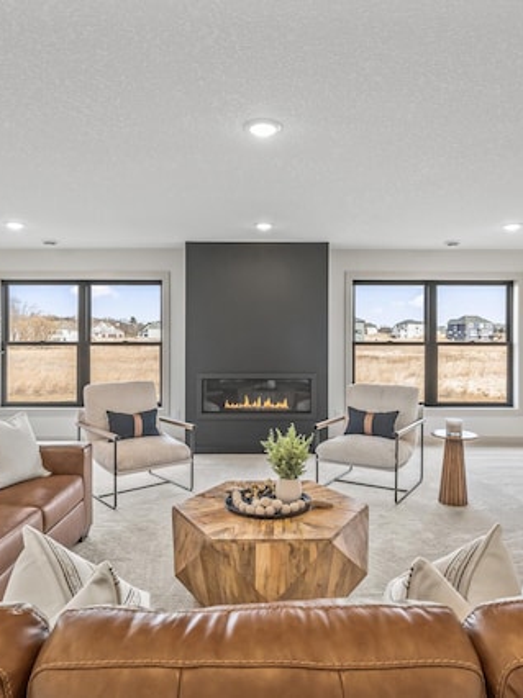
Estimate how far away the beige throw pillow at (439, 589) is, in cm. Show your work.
Opposite edges: (407, 583), (472, 608)
Actual size ≈ 15.5 cm
Apparent size = √((472 - 407)² + (608 - 583)²) = 70 px
Focal length ≈ 500 px
Distance from the camera = focal length · actual size / apparent size = 500 · 15.5 / 70 = 110.7 cm
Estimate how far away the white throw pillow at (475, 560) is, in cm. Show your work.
Opposite edges: (434, 566), (501, 526)
Actual size ≈ 19.0 cm
Apparent size = √((501 - 434)² + (566 - 526)²) = 78 px
Distance from the camera = focal length · actual size / apparent size = 500 · 19.0 / 78 = 121.8 cm
